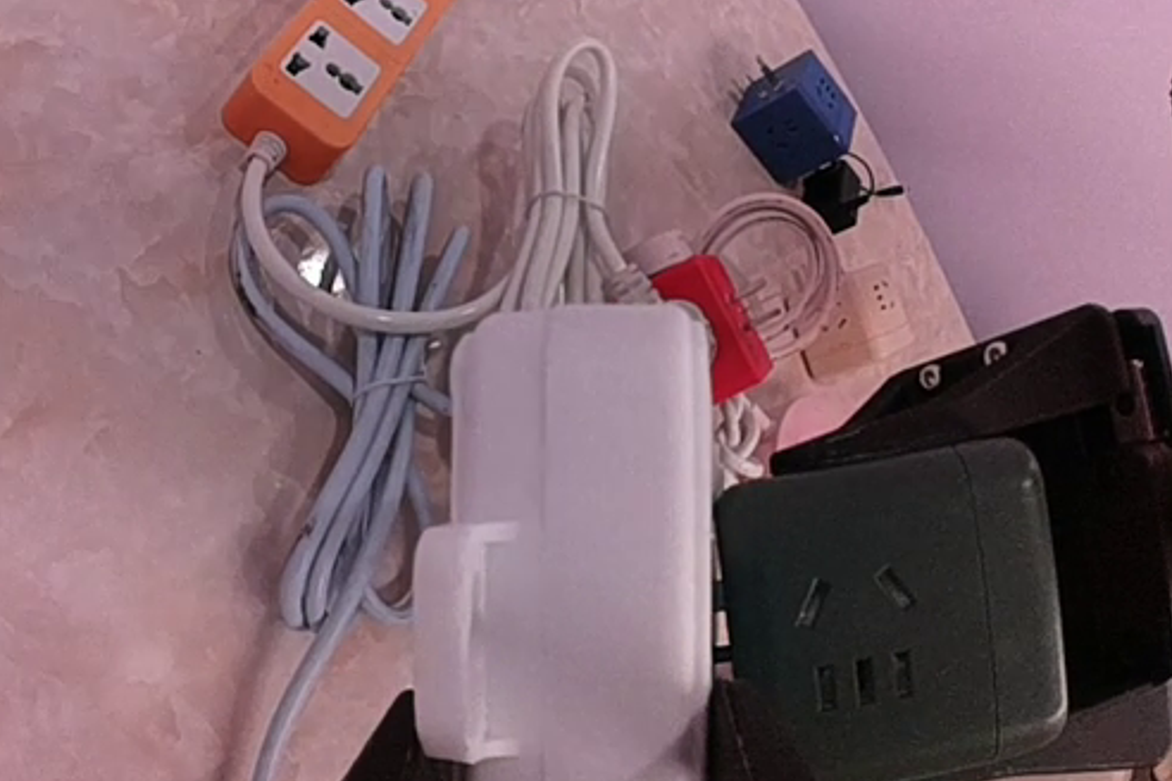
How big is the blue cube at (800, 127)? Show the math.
Real size ≈ 7.2 cm
Edge pixels: (764, 76), (827, 163)
Apparent size = √((827 - 764)² + (163 - 76)²) = 107 px
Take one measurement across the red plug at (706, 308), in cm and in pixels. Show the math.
Real size ≈ 6.1 cm
Edge pixels: (682, 262), (748, 389)
Apparent size = √((748 - 682)² + (389 - 262)²) = 143 px
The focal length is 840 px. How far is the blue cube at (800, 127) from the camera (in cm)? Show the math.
Distance = focal length × real size / apparent size = 840 × 7.2 / 107 = 56.5 cm
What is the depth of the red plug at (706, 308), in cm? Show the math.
Distance = focal length × real size / apparent size = 840 × 6.1 / 143 = 35.8 cm
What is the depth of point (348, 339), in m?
0.31
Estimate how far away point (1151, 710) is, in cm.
12.9
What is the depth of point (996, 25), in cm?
68.8
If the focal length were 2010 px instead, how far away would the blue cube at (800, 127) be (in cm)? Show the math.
Distance = focal length × real size / apparent size = 2010 × 7.2 / 107 = 135.3 cm
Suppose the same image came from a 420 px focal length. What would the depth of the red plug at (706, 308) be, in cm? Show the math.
Distance = focal length × real size / apparent size = 420 × 6.1 / 143 = 17.9 cm
